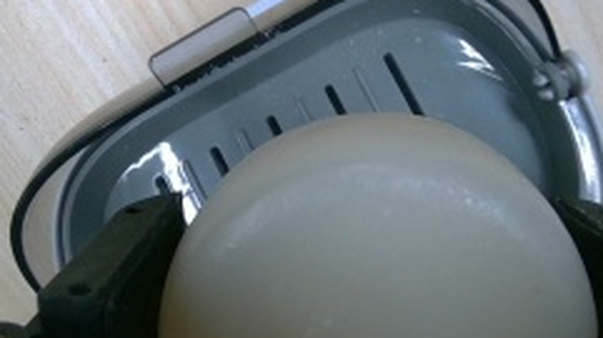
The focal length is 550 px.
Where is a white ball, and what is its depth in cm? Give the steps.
Pixel: (379, 326)
Opposite edges: (163, 305), (591, 305)
Apparent span = 591 - 163 = 428 px
Actual span ~ 6.0 cm
Depth = focal length * actual span / apparent span = 550 * 6.0 / 428 = 7.7 cm
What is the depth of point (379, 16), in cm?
14.1
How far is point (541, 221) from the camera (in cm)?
7.4
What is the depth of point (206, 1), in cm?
15.3
